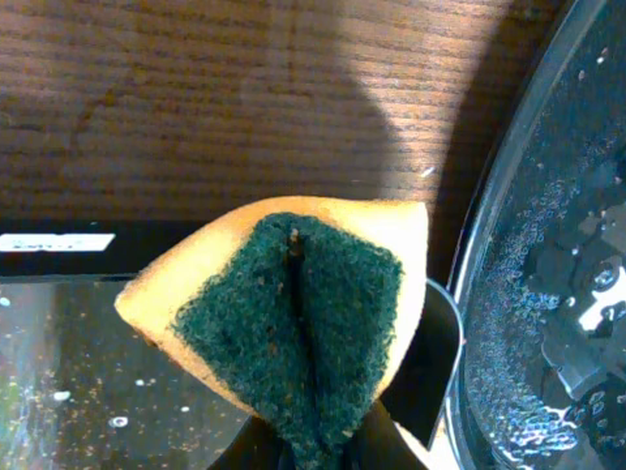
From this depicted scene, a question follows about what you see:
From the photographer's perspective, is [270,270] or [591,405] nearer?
[270,270]

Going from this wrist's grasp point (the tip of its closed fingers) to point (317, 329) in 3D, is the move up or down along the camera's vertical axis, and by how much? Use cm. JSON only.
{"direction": "up", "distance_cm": 1.8}

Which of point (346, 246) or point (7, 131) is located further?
point (7, 131)

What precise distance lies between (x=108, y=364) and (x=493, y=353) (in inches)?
5.36

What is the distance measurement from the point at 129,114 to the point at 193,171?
0.020 metres

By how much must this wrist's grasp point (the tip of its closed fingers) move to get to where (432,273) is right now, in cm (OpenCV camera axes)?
(4.1, -2.0, 5.1)

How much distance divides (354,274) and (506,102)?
0.090 meters

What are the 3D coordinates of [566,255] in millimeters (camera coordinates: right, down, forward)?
(92, 7, 152)

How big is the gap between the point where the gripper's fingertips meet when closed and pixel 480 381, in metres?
0.100

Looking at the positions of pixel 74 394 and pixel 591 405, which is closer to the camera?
pixel 74 394

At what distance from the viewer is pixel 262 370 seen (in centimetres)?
6.7

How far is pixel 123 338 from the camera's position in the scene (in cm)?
12.5

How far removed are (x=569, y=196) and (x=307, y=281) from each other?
4.44 inches

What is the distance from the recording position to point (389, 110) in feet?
0.390

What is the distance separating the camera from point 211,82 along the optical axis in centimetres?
10.5

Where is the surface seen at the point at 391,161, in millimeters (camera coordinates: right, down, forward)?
(23, -22, 125)

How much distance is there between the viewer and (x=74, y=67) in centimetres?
9.7

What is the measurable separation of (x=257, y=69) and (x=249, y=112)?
0.42 inches

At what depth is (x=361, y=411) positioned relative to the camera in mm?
68

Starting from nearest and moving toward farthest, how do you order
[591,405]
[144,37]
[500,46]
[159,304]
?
[159,304], [144,37], [500,46], [591,405]

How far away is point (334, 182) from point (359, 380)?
69 millimetres

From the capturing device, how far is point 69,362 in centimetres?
12.4

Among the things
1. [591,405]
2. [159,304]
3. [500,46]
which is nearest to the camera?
[159,304]

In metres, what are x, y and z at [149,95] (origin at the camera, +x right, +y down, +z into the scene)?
(-0.040, -0.034, 0.103)

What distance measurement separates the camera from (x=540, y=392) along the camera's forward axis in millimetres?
179

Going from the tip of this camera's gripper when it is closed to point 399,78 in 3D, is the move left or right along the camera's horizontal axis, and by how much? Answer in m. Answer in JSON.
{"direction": "right", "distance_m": 0.024}

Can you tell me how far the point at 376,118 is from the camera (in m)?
0.119
